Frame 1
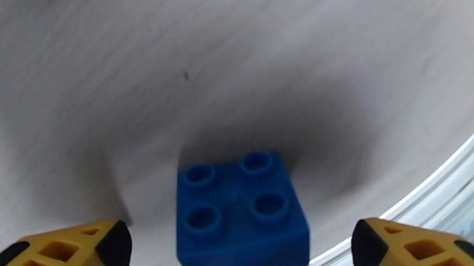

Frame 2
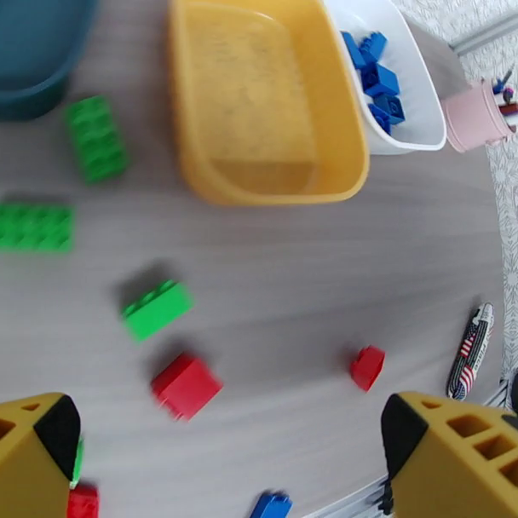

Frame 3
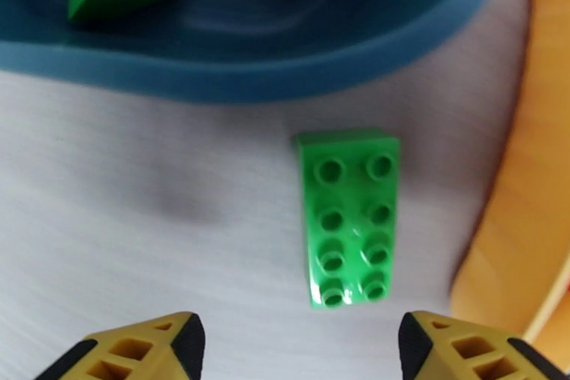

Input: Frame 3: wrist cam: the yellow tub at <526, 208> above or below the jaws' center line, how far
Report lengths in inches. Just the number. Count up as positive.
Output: +1.3
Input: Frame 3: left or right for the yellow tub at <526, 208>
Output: right
